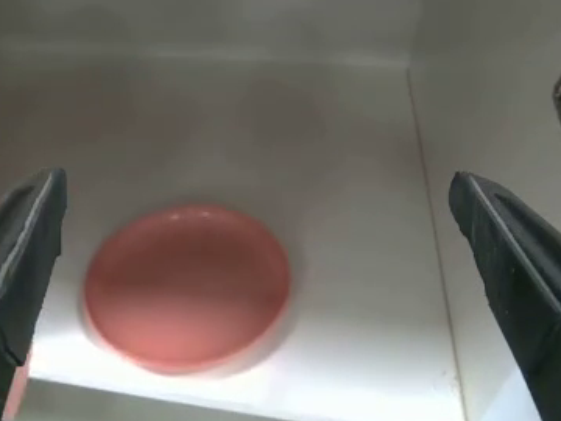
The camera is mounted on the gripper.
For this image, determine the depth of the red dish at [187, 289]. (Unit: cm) About 42.3 cm
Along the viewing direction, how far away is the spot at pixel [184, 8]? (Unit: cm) About 67.3 cm
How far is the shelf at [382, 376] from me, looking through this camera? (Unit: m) About 0.394 m
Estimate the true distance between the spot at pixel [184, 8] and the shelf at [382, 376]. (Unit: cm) About 52.9 cm
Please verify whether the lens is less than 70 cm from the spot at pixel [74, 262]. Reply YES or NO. YES
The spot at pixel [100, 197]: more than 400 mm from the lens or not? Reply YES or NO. YES
